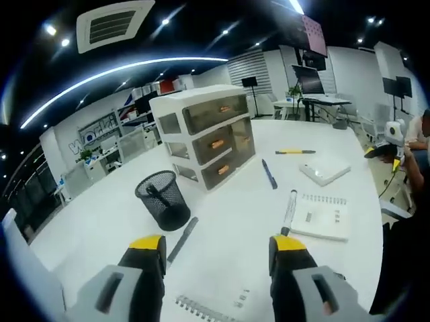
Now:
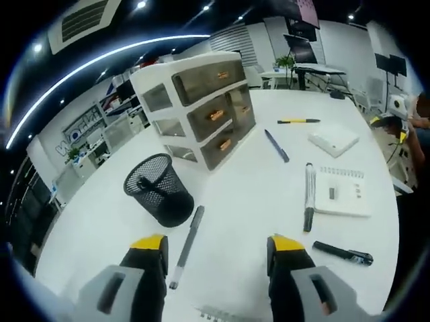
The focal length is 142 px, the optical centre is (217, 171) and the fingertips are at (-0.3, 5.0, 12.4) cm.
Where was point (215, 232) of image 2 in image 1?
[203, 239]
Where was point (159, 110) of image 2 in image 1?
[171, 134]
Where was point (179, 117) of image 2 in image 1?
[186, 143]
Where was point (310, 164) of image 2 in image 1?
[294, 190]
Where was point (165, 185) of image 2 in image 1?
[168, 196]
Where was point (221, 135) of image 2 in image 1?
[220, 161]
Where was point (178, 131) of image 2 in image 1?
[184, 154]
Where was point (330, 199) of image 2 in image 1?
[307, 222]
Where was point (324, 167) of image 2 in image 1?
[306, 194]
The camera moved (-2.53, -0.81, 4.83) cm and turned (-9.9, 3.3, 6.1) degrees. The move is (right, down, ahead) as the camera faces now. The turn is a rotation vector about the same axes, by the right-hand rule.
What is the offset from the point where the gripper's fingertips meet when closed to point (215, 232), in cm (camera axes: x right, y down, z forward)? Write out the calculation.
Same point in image 1: (203, 239)
Lens distortion: too large to triangulate
Depth by eye ≈ 19.4 cm
Right of the camera ≈ -0.4 cm
Down from the camera ≈ 8.9 cm
Offset = (right, down, depth) − fingertips = (-0.4, 8.9, 19.4) − (-0.3, 5.0, 12.4) = (-0.1, 3.9, 7.0) cm
Between the fingers? no
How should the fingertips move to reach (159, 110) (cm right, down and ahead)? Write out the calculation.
Same point in image 1: (171, 134)
Lens distortion: too large to triangulate
Depth by eye ≈ 24.7 cm
Right of the camera ≈ -11.6 cm
Down from the camera ≈ -12.1 cm
Offset = (right, down, depth) − fingertips = (-11.6, -12.1, 24.7) − (-0.3, 5.0, 12.4) = (-11.3, -17.1, 12.3) cm
Between the fingers? no
